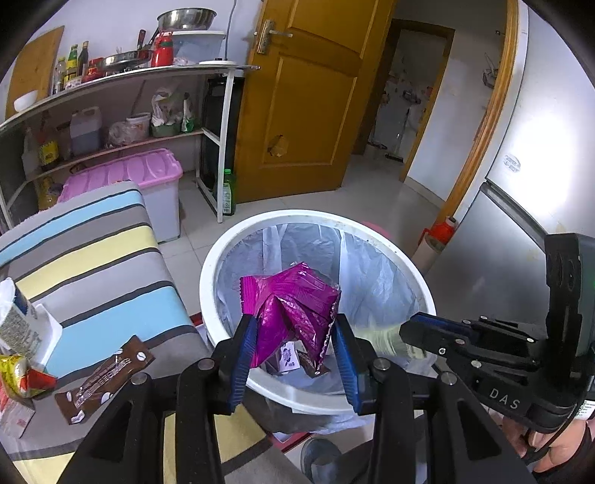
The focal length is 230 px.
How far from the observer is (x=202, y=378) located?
0.209 ft

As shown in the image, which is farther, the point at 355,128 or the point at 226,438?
the point at 355,128

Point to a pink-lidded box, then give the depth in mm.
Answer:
(148, 173), 712 mm

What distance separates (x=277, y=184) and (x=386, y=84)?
240.4cm

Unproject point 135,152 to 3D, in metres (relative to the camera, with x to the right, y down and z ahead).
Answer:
(-0.772, -0.445, 0.848)

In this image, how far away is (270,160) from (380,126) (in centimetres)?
237.3

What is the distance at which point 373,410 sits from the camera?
6.1cm

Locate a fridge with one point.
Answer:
(524, 184)

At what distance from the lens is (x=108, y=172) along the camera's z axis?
26.87 inches

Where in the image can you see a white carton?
(16, 320)

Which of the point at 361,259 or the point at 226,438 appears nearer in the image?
the point at 226,438

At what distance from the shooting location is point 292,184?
1.385 m

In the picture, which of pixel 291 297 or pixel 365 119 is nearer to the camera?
pixel 291 297

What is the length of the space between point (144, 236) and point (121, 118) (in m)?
1.094

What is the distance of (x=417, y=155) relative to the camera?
210.5 centimetres

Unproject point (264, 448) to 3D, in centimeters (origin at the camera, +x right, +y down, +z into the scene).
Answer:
(-2.1, 12.8, 10.0)

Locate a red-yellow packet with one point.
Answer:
(20, 372)

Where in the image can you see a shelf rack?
[110,109]

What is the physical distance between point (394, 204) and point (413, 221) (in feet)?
0.765

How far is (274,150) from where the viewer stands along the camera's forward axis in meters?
1.156

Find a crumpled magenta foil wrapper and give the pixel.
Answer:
[294, 301]

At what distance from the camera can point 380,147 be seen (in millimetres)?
2904

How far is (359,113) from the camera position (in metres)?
1.297
